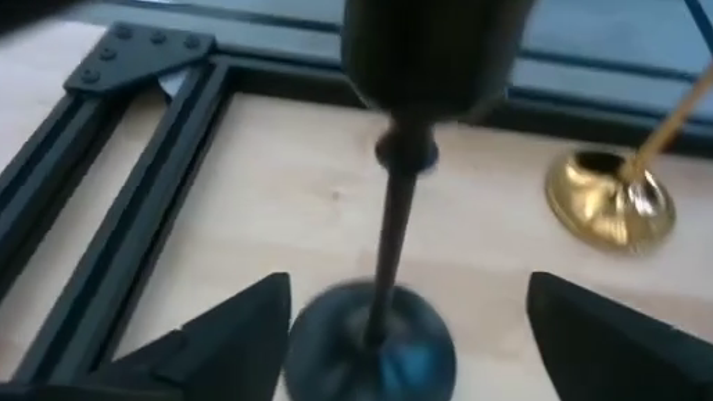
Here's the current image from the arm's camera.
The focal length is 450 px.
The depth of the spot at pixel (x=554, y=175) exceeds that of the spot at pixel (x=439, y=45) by 192 mm.
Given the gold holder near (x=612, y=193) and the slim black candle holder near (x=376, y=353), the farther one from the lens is the gold holder.
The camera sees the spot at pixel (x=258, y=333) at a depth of 83 mm.
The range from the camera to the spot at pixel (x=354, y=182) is 234 mm.
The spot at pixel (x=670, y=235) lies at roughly 234 mm from the camera.
